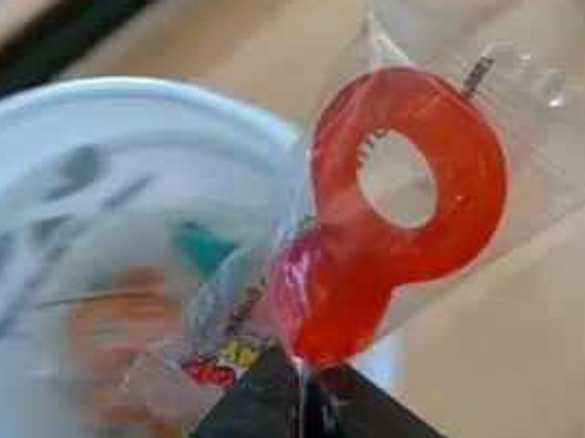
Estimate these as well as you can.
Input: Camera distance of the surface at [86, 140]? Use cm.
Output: Roughly 21.4 centimeters.
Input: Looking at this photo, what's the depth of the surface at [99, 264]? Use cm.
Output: Roughly 26.2 centimeters.
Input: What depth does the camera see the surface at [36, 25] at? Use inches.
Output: Roughly 11.7 inches.
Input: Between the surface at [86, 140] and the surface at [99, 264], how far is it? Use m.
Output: Roughly 0.064 meters.
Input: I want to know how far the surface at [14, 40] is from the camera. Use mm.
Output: Roughly 297 millimeters.
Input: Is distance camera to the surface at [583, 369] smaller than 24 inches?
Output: Yes.
